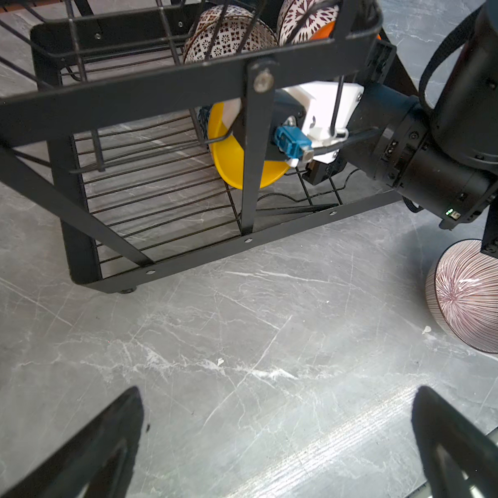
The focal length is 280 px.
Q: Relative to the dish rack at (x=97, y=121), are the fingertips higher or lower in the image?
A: lower
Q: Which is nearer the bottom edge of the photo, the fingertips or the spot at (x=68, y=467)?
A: the spot at (x=68, y=467)
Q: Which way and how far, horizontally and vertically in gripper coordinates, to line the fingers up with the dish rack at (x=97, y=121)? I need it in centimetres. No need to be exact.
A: left 7 cm / up 8 cm
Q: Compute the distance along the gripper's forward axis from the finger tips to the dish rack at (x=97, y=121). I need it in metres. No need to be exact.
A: 0.05 m
